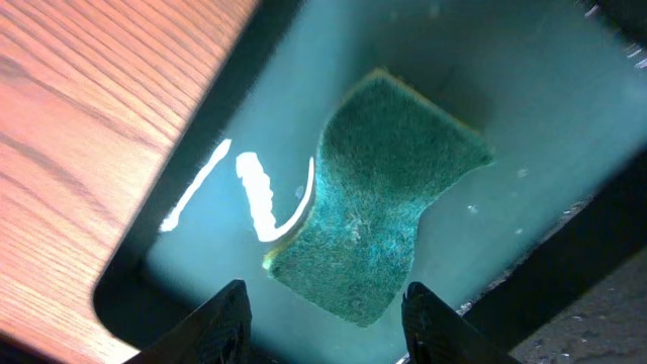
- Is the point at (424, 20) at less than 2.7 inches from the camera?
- no
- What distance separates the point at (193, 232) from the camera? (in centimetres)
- It's roughly 19.3 centimetres from the lens.
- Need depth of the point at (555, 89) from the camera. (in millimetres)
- I'd say 155 millimetres.
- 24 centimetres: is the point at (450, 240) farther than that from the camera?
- no
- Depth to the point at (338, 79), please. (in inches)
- Somewhere near 6.3 inches.
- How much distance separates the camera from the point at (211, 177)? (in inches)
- The camera is 7.1 inches from the point at (211, 177).
